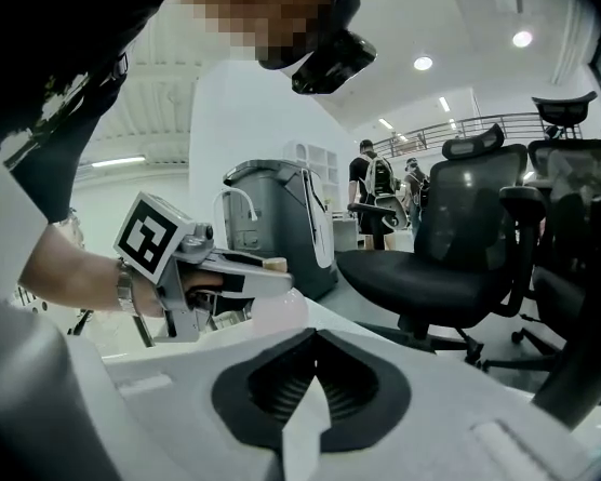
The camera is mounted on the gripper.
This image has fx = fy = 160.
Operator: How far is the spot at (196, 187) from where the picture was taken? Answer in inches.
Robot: Around 43.4 inches.
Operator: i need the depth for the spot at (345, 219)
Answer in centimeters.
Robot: Around 228.8 centimeters.
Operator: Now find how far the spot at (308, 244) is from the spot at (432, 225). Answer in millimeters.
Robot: Around 779 millimeters.
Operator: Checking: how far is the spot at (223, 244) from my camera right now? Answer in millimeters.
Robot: Around 1247 millimeters.
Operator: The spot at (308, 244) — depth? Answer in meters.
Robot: Around 1.152 meters.
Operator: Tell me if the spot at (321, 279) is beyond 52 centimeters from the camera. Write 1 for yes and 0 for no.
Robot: 1
